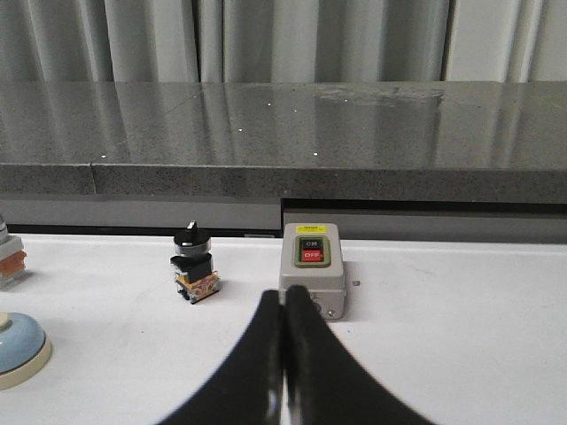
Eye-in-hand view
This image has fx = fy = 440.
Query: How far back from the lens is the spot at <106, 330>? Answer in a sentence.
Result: It's about 394 mm away.
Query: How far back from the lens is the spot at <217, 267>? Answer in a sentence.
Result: It's about 484 mm away.
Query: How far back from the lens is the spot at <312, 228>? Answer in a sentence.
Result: It's about 452 mm away.
